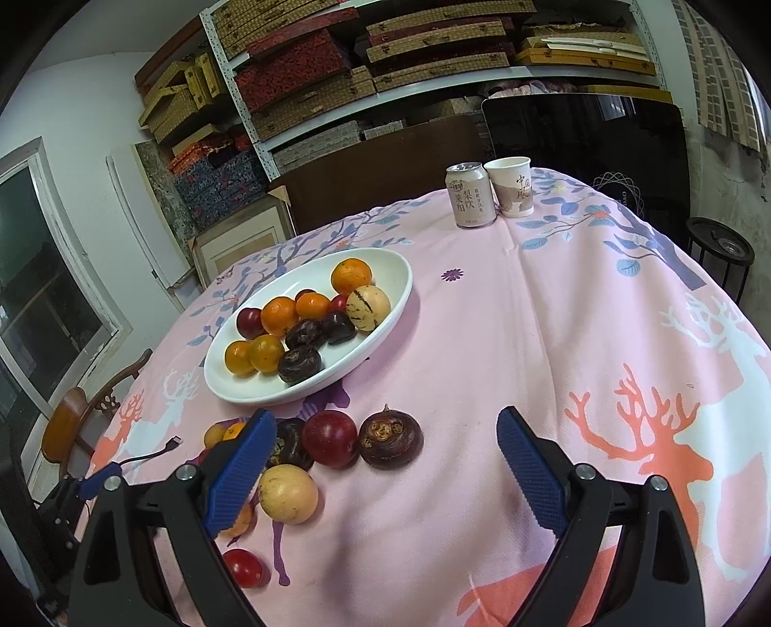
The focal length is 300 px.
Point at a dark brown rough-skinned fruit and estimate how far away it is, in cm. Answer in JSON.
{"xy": [392, 439], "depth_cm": 17.5}
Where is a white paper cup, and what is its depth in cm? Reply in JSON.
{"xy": [511, 187], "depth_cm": 36.3}
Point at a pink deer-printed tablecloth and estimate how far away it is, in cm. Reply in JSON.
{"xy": [553, 337], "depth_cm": 20.8}
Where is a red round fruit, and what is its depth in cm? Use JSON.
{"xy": [330, 438], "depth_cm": 17.8}
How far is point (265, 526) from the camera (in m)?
0.165
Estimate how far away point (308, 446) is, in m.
0.182
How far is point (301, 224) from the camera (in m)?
1.193
